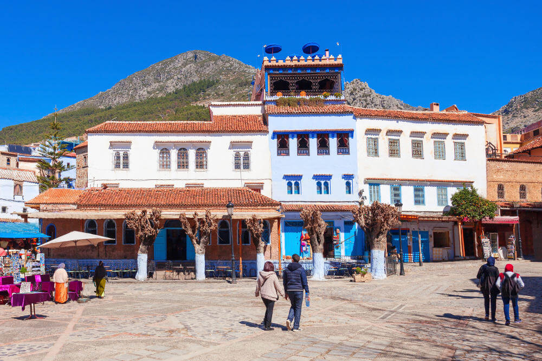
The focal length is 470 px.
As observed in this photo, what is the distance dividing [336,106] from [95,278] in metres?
22.9

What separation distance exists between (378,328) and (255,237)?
13.0m

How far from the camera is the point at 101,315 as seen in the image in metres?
12.9

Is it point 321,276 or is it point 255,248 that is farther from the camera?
point 255,248

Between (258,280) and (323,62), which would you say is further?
(323,62)

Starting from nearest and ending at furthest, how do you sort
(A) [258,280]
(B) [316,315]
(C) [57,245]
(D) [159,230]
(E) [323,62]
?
1. (A) [258,280]
2. (B) [316,315]
3. (C) [57,245]
4. (D) [159,230]
5. (E) [323,62]

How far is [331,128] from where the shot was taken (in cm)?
3331

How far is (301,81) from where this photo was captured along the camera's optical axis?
43.1 m

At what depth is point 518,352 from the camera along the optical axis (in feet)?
29.1

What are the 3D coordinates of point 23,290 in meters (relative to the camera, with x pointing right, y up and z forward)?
(-7.85, -3.49, 14.94)

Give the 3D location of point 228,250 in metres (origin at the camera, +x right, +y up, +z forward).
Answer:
(-2.45, -4.01, 27.17)

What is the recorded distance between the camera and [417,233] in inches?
1292

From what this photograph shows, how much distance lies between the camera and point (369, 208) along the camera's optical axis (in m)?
23.3

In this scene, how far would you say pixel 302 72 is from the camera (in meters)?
41.8

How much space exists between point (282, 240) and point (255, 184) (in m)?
4.28

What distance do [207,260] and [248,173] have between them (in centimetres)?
820

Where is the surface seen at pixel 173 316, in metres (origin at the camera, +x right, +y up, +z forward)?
(-2.62, -3.64, 12.64)

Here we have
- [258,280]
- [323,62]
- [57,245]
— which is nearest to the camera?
[258,280]

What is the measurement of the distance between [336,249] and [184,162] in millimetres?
11999

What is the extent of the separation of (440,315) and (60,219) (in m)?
21.6

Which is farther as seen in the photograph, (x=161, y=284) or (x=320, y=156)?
(x=320, y=156)

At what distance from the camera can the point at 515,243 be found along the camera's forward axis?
3397cm

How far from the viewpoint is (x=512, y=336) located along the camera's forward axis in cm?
1021
